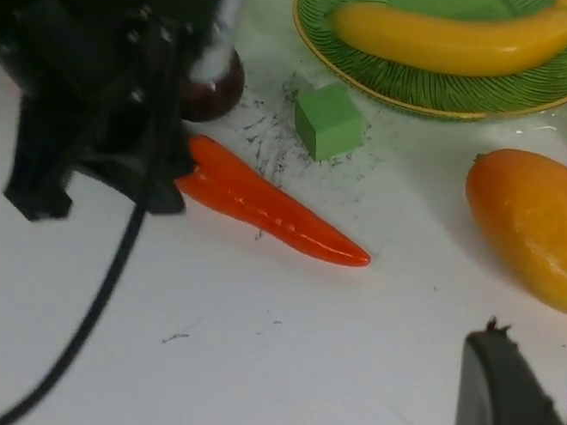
- Compare pixel (66, 106) with pixel (1, 265): which one is closer to the camera? Return JSON.
- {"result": "pixel (66, 106)"}
- Compare pixel (119, 301) with pixel (63, 102): which one is closer to the camera? Return JSON.
- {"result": "pixel (63, 102)"}
- Compare the yellow banana @ (448, 39) with pixel (67, 405): which one is closer to the camera? Return JSON.
- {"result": "pixel (67, 405)"}
- Compare pixel (410, 133) with pixel (131, 52): which one is closer to the camera? Return JSON.
- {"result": "pixel (131, 52)"}
- Distance from the yellow banana @ (448, 39) to pixel (66, 106)? Measure in centimeters. Return JSON.
- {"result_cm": 32.5}
